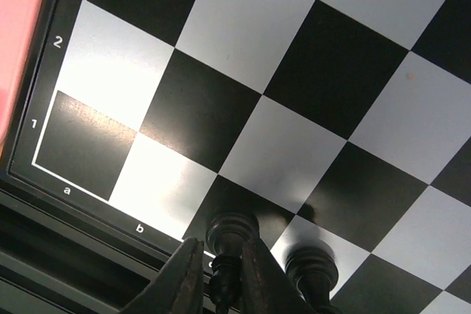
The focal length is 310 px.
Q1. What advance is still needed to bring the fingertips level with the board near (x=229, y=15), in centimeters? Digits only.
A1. 2.9

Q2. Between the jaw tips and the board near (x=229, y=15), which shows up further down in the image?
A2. the jaw tips

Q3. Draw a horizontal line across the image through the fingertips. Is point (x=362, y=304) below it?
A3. yes

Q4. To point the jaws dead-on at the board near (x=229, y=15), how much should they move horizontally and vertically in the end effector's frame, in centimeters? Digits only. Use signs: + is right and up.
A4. 0.1, 6.8

